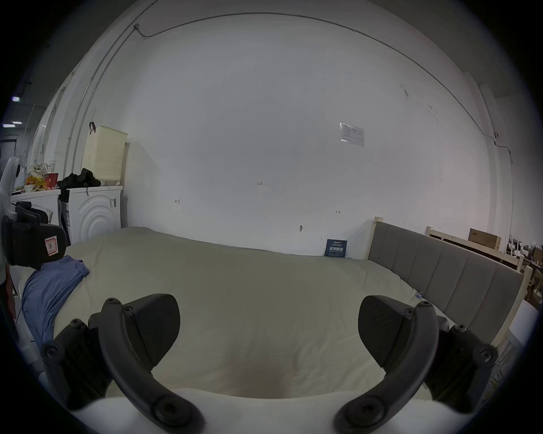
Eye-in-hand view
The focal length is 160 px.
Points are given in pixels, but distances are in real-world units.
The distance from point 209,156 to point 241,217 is 52.2 cm.
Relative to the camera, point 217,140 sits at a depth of 107.1 cm.
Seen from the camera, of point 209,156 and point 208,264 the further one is point 209,156.
